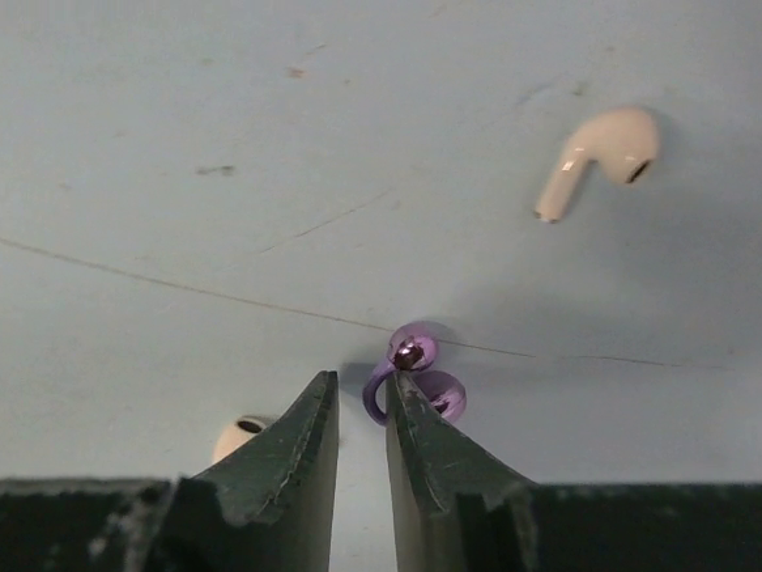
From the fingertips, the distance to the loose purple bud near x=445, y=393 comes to 2.7 centimetres.
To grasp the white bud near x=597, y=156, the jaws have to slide right.
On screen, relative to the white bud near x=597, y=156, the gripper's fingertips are lower.
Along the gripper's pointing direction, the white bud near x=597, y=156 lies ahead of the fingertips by 2.7 centimetres.
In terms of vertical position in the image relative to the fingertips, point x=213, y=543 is further down.
